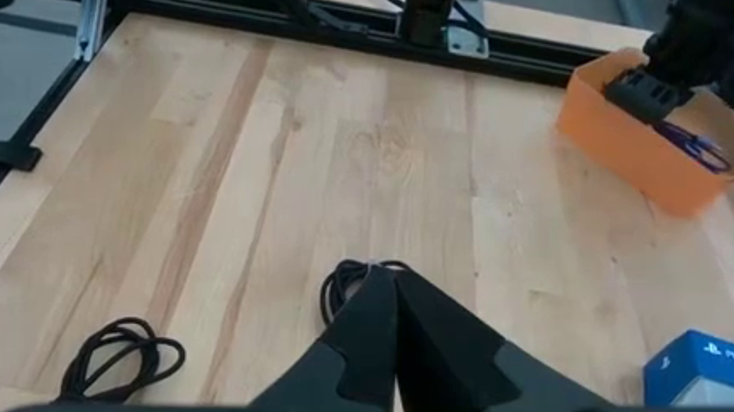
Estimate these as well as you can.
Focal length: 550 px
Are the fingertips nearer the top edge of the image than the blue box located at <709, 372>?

yes

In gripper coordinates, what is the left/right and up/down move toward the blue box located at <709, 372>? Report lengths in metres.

0.24 m right, 0.18 m down

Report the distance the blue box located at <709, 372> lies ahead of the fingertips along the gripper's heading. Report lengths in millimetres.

201 mm

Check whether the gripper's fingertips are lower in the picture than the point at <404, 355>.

no

